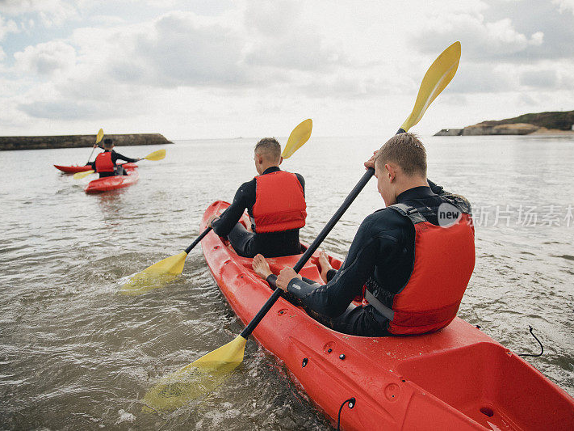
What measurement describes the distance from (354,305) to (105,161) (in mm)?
12024

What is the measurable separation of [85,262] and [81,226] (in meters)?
2.73

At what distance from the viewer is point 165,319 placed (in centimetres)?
388

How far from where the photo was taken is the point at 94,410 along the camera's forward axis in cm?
262

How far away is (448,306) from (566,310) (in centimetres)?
288

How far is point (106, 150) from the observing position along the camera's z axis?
12119 millimetres

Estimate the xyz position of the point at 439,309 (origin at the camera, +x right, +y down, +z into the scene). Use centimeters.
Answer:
(91, 56, 199)

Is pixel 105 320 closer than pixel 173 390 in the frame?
No

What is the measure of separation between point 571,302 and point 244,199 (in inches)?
158

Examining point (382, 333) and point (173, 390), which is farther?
point (173, 390)

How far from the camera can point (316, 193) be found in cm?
1180

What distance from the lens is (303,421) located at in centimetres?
240

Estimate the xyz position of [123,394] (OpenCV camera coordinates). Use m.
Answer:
(-1.32, 1.44, 2.76)

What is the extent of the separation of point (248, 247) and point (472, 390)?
2.77m

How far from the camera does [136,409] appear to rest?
260cm

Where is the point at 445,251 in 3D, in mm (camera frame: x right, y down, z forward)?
(863, 199, 1829)

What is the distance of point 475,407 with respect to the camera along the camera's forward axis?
2016 mm

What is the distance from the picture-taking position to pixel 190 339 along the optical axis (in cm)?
350

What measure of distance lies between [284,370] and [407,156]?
6.35ft

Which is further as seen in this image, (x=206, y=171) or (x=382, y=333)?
(x=206, y=171)

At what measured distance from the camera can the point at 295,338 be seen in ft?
8.60

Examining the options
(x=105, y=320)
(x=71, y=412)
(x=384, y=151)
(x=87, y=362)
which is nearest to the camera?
(x=384, y=151)

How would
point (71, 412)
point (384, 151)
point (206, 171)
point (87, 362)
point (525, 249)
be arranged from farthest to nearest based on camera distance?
point (206, 171)
point (525, 249)
point (87, 362)
point (71, 412)
point (384, 151)
